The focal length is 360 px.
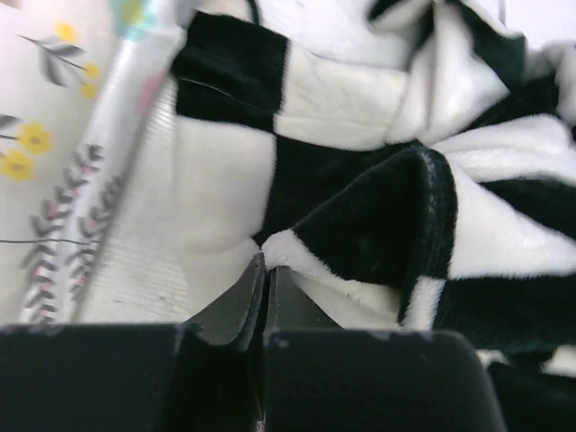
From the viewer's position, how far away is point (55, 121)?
0.527 ft

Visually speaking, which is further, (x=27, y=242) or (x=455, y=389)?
(x=27, y=242)

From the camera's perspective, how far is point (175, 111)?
0.233m

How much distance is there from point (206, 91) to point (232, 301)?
0.176 m

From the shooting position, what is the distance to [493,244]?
0.133 meters

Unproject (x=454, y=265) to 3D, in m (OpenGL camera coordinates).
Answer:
(0.061, -0.016, -0.127)

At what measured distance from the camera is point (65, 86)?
15.8 centimetres

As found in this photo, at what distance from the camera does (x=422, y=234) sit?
122 millimetres

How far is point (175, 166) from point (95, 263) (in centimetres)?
8.5

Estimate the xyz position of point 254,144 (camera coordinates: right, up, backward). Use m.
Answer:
(-0.022, 0.052, -0.243)

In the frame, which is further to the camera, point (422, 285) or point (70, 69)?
point (70, 69)

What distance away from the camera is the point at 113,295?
247mm

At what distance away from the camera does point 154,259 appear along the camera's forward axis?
25.1cm

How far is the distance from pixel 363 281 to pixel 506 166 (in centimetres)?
10.7

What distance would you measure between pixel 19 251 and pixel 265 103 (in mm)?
164

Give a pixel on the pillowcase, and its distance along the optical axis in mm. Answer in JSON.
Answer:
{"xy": [359, 216], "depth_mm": 133}

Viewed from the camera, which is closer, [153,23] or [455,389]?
[455,389]

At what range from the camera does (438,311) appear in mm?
129
